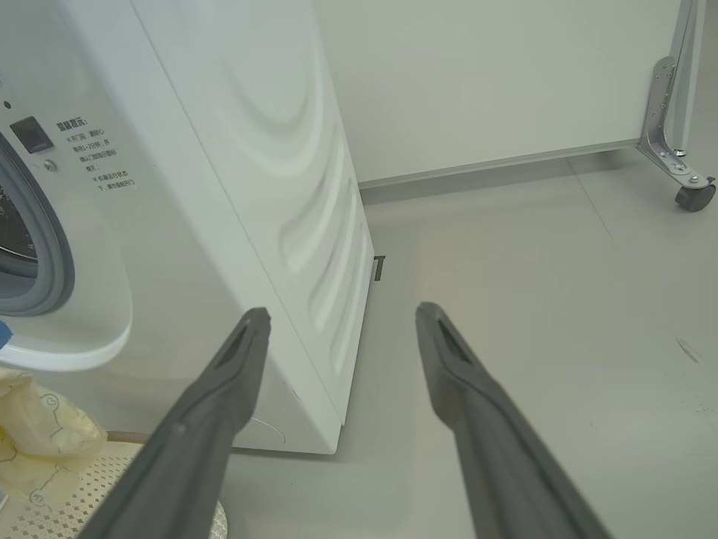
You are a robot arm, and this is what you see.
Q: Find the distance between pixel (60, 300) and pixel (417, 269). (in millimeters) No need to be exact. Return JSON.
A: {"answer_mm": 588}
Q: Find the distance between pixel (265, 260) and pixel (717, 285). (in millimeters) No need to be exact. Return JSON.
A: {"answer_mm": 683}
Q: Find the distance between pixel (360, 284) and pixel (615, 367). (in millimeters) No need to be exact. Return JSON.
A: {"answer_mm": 399}
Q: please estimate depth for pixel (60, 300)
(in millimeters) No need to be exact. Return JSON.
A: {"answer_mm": 367}
